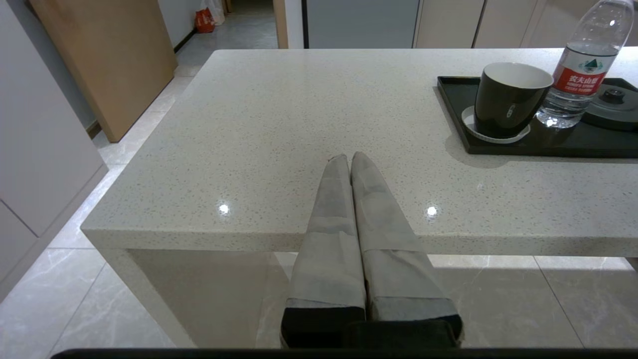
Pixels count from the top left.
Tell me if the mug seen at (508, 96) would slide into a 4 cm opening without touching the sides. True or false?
false
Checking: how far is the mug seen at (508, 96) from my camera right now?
Approximately 44.0 cm.
